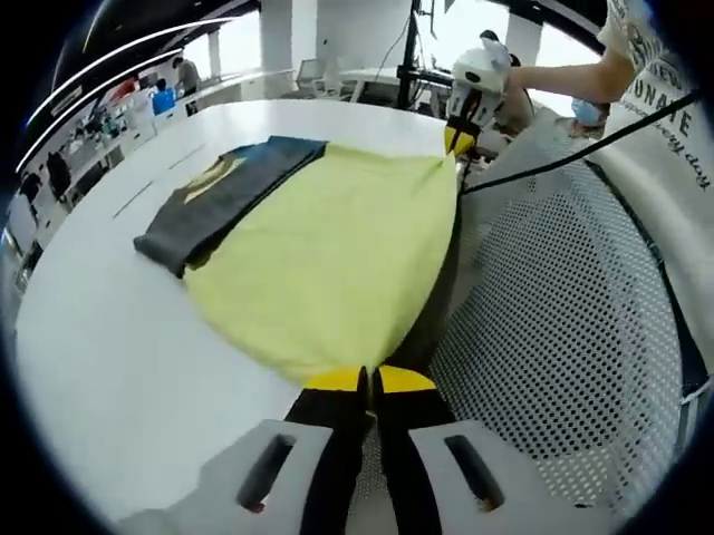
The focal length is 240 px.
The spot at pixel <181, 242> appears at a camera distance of 21.9 cm.
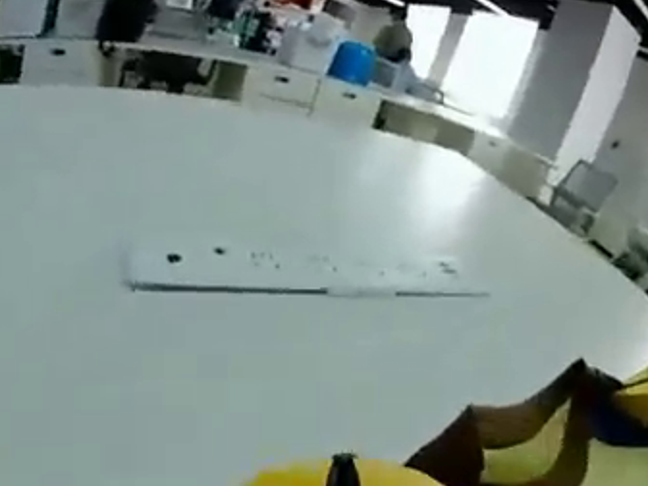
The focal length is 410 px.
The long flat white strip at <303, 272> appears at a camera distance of 27.7 cm.
